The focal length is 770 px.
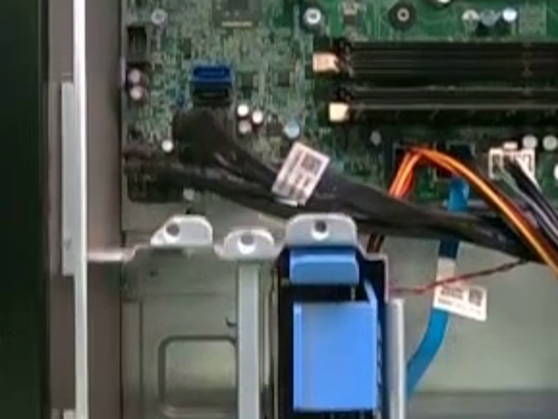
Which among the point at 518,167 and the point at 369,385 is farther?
the point at 518,167

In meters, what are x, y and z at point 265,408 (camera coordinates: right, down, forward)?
(-0.003, 0.050, 0.191)

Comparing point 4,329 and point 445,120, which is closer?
point 4,329

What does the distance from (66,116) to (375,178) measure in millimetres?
175

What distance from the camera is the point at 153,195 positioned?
32.7 centimetres

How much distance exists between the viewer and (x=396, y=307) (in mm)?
197

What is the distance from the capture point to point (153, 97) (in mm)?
329

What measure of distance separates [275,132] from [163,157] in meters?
0.057

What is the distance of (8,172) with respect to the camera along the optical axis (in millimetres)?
172

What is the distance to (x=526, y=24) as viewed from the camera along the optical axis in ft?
1.086

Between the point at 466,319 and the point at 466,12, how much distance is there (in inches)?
5.33

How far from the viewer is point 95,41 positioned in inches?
11.58

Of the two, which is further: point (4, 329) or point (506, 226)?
point (506, 226)

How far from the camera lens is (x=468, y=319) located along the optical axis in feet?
1.131

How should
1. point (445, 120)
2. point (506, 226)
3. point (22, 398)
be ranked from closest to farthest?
point (22, 398)
point (506, 226)
point (445, 120)

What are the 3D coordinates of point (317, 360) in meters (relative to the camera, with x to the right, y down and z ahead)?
(0.010, 0.037, 0.187)

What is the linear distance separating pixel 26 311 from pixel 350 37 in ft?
0.676

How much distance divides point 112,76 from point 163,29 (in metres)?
0.031

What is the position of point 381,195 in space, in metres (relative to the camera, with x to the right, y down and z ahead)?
(0.035, -0.004, 0.261)

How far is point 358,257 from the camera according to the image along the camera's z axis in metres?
0.191

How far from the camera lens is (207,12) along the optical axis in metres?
0.332

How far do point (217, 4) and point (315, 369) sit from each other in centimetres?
19.6

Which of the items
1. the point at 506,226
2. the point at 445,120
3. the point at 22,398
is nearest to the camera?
the point at 22,398
